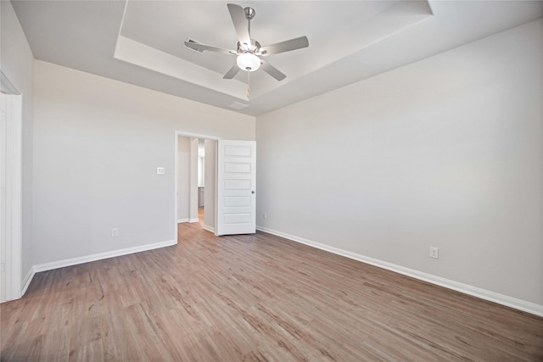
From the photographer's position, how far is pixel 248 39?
2.14m

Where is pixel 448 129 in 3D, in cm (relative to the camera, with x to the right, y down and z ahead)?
(206, -60, 251)

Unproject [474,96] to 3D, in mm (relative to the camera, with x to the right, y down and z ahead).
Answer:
(2211, -923, 2346)

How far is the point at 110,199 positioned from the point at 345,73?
3974mm

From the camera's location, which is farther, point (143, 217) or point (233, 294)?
point (143, 217)

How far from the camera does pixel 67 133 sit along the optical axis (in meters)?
2.98

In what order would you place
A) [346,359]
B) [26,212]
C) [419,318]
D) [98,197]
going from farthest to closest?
[98,197], [26,212], [419,318], [346,359]

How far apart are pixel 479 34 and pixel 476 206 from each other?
180 centimetres

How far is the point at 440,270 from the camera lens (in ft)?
8.36

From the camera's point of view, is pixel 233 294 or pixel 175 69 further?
pixel 175 69

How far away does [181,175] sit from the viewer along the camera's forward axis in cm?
616

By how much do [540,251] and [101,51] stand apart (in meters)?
5.10

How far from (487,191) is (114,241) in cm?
491

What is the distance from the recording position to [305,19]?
2.48m

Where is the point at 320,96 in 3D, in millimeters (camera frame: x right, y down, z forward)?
(873, -1519, 3859)

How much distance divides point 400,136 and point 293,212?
234 centimetres

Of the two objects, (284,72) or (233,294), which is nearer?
(233,294)

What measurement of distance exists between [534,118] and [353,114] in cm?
187

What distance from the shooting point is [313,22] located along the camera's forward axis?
8.31 ft

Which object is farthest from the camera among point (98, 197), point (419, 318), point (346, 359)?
point (98, 197)

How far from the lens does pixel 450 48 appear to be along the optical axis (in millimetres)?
2469

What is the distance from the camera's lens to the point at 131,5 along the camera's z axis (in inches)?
88.2

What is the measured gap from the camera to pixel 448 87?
8.21 feet
